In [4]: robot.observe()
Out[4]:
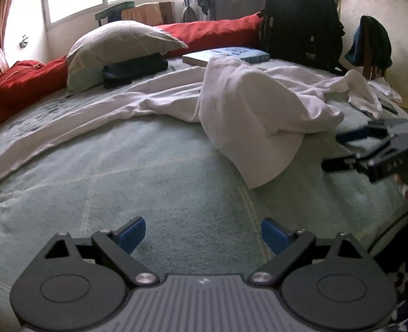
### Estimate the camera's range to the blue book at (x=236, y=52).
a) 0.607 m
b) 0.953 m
a) 0.607 m

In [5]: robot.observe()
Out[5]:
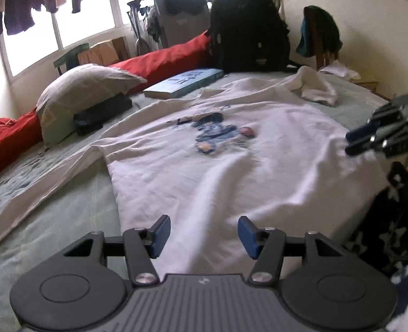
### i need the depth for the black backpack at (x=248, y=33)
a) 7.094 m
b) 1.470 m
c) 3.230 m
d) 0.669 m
d) 0.669 m

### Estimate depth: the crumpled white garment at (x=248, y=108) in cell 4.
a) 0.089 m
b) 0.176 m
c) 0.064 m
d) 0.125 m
b) 0.176 m

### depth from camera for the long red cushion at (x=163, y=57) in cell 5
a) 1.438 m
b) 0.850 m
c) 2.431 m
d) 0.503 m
b) 0.850 m

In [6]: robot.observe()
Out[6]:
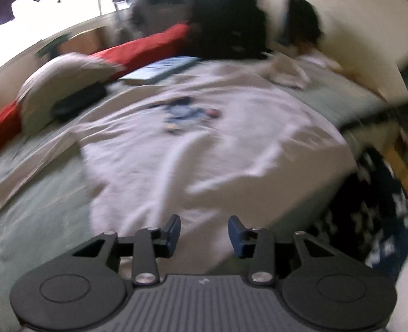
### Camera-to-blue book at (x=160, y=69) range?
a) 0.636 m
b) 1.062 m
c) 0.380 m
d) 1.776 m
a) 0.636 m

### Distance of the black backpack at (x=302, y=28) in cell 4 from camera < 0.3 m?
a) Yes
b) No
b) No

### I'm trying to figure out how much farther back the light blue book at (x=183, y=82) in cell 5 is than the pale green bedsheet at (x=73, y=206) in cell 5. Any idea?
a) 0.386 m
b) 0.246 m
a) 0.386 m

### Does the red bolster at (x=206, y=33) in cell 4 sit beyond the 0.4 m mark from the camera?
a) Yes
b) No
a) Yes

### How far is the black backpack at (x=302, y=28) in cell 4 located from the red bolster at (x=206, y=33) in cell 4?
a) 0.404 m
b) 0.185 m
a) 0.404 m

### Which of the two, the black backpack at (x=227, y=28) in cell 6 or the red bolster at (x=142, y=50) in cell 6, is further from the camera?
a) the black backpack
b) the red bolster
b) the red bolster

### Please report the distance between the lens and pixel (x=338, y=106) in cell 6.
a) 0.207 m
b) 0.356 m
b) 0.356 m

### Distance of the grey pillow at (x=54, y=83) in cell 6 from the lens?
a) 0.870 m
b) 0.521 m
b) 0.521 m

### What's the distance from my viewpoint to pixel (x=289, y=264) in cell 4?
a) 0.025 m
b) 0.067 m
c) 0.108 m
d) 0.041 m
b) 0.067 m

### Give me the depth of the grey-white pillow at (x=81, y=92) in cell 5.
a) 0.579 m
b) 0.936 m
a) 0.579 m

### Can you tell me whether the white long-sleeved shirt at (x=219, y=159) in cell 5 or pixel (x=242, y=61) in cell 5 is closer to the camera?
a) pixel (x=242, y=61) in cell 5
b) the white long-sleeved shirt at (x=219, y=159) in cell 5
b) the white long-sleeved shirt at (x=219, y=159) in cell 5

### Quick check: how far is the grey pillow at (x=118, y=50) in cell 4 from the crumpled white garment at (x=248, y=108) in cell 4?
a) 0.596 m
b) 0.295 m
a) 0.596 m

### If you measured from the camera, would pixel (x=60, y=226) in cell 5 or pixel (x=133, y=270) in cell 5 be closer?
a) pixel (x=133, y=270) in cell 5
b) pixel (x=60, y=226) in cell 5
a) pixel (x=133, y=270) in cell 5

